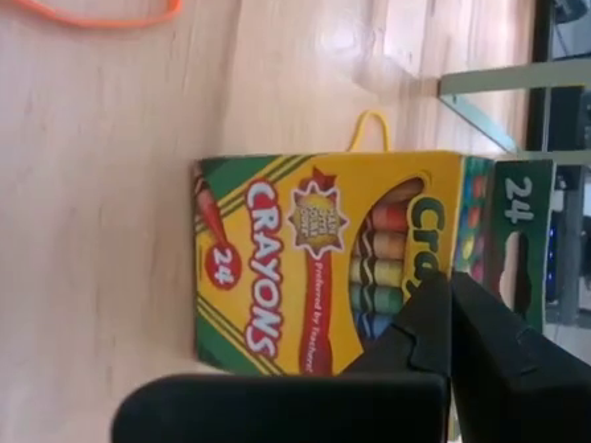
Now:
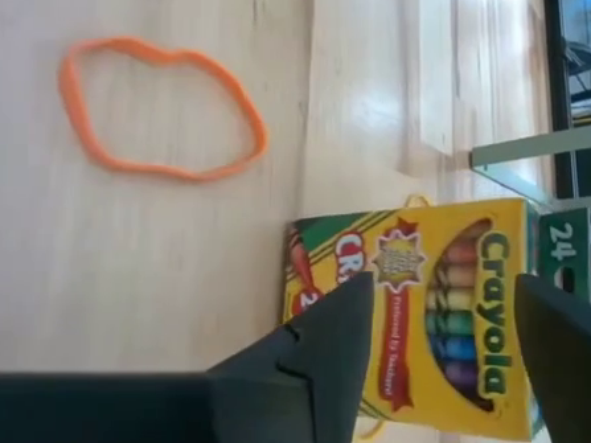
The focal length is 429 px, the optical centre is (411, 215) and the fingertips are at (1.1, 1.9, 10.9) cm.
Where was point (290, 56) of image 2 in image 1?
out of view
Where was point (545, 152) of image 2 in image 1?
[521, 85]
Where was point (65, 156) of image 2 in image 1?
out of view
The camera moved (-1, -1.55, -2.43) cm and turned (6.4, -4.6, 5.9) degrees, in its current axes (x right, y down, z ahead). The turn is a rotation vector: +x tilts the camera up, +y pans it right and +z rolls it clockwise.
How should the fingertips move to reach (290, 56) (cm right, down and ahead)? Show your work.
Match in image 1: out of view, so can't triangulate
Estimated depth ≈ 19.5 cm
Right of the camera = (x - centre x) · depth / focal length = (290 - 411) · 19.5 / 429 = -5.5 cm
Down from the camera = (y - centre y) · depth / focal length = (56 - 215) · 19.5 / 429 = -7.2 cm
Offset = (right, down, depth) - fingertips = (-5.5, -7.2, 19.5) - (1.1, 1.9, 10.9) = (-6.6, -9.1, 8.6) cm
Between the fingers? no
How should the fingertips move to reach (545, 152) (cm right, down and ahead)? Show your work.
Match in image 1: (521, 85)
Lens distortion: small
Corrected for the turn = (521, 85) rotated by (-6.4, 4.6, -5.9) degrees = (543, 121)
Disparity in y = 121 - 152 = -31 px
Pixels from centre = 121 - 215 = -94 px
Depth = (focal length · move down - pixels from centre · move ahead) / disparity = (429 · (-1.55) - (-94) · (-2.43)) / (-31) = (-664.95 - 228.42) / (-31) = -893.37 / (-31) = 28.8 cm
Right of the camera = (x - centre x) · depth / focal length = (545 - 411) · 28.8 / 429 = 9.0 cm
Down from the camera = (y - centre y) · depth / focal length = (152 - 215) · 28.8 / 429 = -4.2 cm
Offset = (right, down, depth) - fingertips = (9.0, -4.2, 28.8) - (1.1, 1.9, 10.9) = (7.9, -6.1, 17.9) cm
Between the fingers? no
